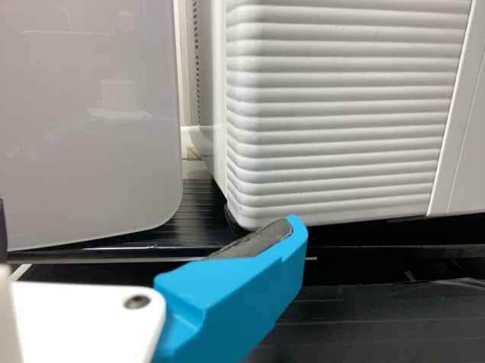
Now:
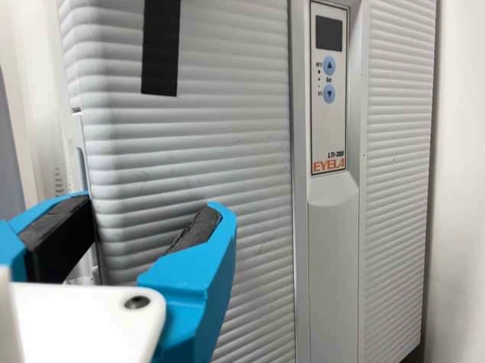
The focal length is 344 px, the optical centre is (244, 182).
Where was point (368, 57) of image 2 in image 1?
out of view
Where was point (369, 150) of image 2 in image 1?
out of view
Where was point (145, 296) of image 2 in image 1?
on the gripper
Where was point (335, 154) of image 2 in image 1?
out of view
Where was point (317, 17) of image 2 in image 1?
out of view
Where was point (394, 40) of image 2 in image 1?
out of view
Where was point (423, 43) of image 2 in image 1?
out of view
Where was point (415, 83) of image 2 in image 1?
out of view
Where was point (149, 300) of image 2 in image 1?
on the gripper
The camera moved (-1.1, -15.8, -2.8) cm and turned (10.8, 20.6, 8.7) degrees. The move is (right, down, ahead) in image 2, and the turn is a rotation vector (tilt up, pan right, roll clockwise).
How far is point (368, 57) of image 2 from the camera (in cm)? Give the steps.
Same point in image 1: out of view, so can't triangulate
Depth by eye ≈ 19.5 cm
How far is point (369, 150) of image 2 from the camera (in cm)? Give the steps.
Same point in image 1: out of view, so can't triangulate
Depth by eye ≈ 20.5 cm
